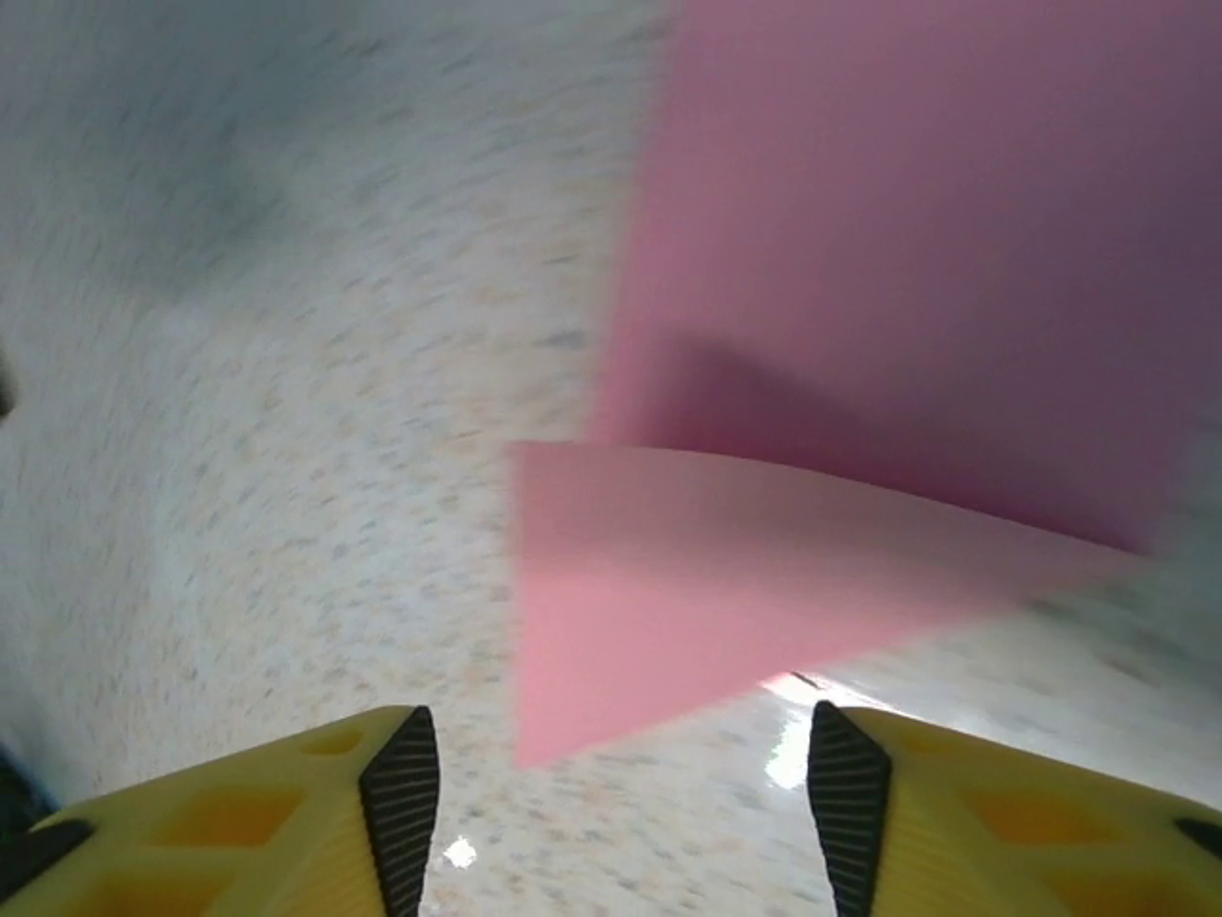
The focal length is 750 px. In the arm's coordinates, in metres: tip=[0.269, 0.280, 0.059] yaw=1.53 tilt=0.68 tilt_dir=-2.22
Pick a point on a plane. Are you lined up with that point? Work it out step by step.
Plane: pixel (764, 574)
Spot straight below the gripper: (779, 635)
Gap right in the image ≈ -0.003 m
Gap up in the image ≈ 0.011 m
Image right, in the arm's axes = (cos(yaw), sin(yaw)) = (cos(1.53), sin(1.53)) = (0.041, 0.999)
Image up, in the arm's axes = (-sin(yaw), cos(yaw)) = (-0.999, 0.041)
Move = gap right × image right + gap up × image up = -0.003 × (0.041, 0.999) + 0.011 × (-0.999, 0.041) = (-0.011, -0.003) m
Goal = tip + move = (0.269, 0.280) + (-0.011, -0.003) = (0.258, 0.277) m
Distance to move = √((-0.011)² + (-0.003)²) = 0.011 m
Lined up (within 0.02 m)? 0.011 < 0.02, so yes
